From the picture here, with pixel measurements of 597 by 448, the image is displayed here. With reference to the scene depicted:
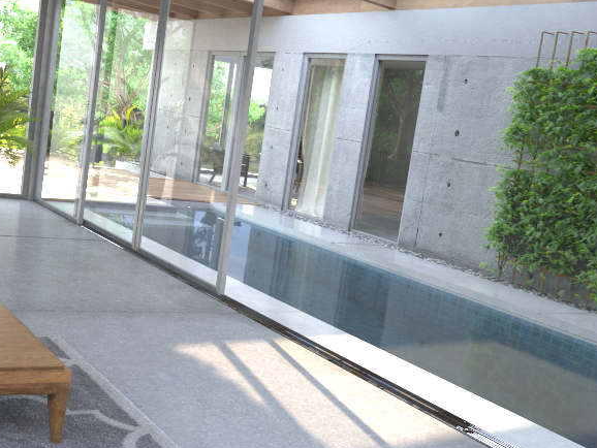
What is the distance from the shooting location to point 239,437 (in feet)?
14.1

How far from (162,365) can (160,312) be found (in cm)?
137

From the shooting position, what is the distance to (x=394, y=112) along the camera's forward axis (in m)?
12.4

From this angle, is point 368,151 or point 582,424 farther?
point 368,151

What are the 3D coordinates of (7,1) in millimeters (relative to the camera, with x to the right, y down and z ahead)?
(-3592, -2758, 11095)

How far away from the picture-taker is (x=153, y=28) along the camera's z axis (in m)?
8.88

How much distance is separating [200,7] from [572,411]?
14.9 ft

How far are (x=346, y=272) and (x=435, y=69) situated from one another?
10.5ft

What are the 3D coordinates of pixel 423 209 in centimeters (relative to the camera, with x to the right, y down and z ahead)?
(156, -19, 1170)

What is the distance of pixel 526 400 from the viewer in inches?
236

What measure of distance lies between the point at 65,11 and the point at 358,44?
4.22 meters

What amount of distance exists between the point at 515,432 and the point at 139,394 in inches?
80.6

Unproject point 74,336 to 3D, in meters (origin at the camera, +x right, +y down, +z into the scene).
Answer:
(-1.39, 0.70, 5.60)

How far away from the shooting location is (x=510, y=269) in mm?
10438

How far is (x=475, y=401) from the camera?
5.56 metres

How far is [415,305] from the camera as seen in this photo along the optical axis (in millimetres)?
8658

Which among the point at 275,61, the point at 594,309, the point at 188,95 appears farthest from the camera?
the point at 275,61

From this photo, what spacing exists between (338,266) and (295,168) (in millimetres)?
4366

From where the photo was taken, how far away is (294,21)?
14.5 metres

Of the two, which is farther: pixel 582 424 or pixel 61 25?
pixel 61 25

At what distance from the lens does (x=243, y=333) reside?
6.31 meters

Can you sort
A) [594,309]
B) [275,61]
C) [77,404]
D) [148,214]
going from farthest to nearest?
[275,61] > [594,309] > [148,214] > [77,404]

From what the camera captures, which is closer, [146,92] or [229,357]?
[229,357]
